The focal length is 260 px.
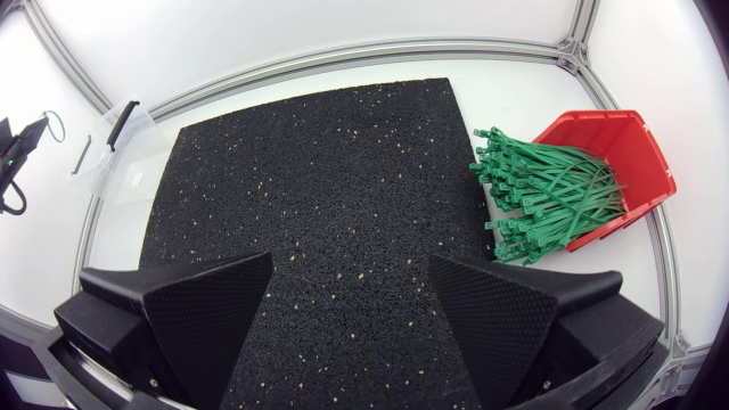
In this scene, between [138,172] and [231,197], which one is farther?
[138,172]

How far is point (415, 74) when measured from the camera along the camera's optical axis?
45.2cm

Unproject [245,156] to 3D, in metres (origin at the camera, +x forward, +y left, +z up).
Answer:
(0.417, 0.187, 0.061)

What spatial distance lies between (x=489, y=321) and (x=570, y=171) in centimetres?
27.2

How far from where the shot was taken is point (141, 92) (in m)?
0.529

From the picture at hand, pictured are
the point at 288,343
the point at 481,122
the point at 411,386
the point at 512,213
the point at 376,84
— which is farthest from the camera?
the point at 376,84

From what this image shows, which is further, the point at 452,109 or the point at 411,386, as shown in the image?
the point at 452,109

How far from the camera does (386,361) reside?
0.242m

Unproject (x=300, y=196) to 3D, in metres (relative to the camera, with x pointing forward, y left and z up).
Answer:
(0.359, 0.075, -0.006)

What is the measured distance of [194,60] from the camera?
0.482 metres

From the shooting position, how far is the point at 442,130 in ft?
1.202

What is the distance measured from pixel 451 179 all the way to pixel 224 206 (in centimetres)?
34.1

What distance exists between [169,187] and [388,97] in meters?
0.461

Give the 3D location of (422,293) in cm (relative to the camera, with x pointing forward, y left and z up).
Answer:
(27.1, -7.7, -11.5)

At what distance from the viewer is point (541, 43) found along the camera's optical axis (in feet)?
1.334

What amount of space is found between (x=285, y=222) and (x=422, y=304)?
20.6 cm

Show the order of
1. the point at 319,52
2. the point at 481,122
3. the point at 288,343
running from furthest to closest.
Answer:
the point at 319,52 → the point at 481,122 → the point at 288,343

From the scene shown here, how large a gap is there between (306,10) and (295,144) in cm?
27.9

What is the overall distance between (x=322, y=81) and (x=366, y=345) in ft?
1.538

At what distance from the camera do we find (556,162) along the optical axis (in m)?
0.232

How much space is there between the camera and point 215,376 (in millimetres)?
65

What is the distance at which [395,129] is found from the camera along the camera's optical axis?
0.382m

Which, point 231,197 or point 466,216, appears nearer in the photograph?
point 466,216
